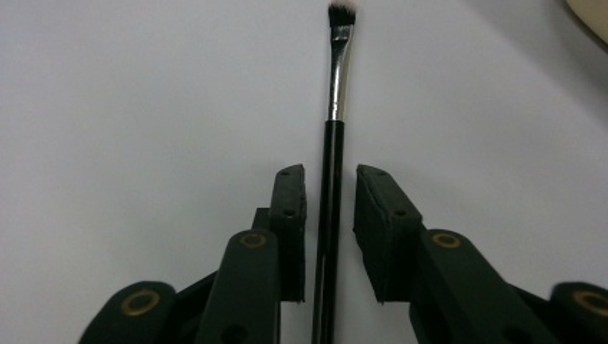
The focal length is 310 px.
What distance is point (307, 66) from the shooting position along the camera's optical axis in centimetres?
12.6

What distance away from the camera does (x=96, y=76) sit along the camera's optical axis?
129mm

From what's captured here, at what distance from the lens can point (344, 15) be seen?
0.419ft

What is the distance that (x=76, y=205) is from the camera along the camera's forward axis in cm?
12.0

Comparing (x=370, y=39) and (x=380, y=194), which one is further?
(x=370, y=39)

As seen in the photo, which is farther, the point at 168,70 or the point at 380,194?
the point at 168,70

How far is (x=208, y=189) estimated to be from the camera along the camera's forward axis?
119mm

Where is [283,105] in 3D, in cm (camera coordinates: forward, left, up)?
(12.3, 0.8, 2.6)

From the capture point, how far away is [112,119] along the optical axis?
126mm

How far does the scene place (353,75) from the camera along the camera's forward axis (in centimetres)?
12.4

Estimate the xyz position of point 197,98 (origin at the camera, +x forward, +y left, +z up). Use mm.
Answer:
(126, 43, 30)

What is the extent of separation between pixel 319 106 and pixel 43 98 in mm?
115

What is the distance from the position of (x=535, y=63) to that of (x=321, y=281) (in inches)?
4.66

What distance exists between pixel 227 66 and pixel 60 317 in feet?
0.373

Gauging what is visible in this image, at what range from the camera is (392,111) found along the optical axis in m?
0.121

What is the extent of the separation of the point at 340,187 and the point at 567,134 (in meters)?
0.088
